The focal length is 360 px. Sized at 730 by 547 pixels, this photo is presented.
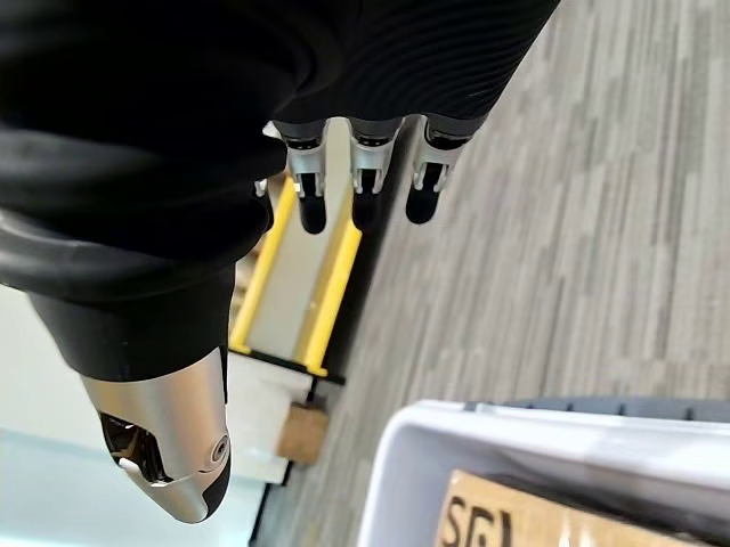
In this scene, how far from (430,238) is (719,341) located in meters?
0.836

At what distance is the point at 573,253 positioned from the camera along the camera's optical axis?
2.361 ft

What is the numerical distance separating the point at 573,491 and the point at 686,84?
0.750 meters

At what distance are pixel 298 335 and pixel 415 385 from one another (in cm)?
69.1

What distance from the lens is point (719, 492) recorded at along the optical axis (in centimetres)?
13.9

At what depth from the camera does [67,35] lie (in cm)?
3.9

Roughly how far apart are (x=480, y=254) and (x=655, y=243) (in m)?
0.418

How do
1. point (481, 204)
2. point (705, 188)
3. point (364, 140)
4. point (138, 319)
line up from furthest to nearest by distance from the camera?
1. point (481, 204)
2. point (705, 188)
3. point (364, 140)
4. point (138, 319)

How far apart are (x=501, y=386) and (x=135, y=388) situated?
33.07 inches

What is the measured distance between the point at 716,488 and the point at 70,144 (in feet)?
0.741

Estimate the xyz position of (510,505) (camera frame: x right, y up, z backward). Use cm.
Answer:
(10.7, -14.1, -23.9)

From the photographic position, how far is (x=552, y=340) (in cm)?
70.9

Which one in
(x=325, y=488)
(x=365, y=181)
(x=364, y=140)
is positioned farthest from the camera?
(x=325, y=488)

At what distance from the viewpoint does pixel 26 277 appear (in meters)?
0.051

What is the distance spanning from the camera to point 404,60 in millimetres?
73

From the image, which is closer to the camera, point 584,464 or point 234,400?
point 584,464

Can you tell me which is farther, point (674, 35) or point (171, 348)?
point (674, 35)

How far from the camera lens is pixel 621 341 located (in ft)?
1.942

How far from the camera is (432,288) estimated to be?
1.136 meters

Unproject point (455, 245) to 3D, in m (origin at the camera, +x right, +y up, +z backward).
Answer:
(0.327, 0.144, -1.092)

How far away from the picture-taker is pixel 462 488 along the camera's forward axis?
0.280 m

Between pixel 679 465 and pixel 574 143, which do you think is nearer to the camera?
pixel 679 465

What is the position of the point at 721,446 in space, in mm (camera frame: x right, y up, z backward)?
(153, -63, -145)
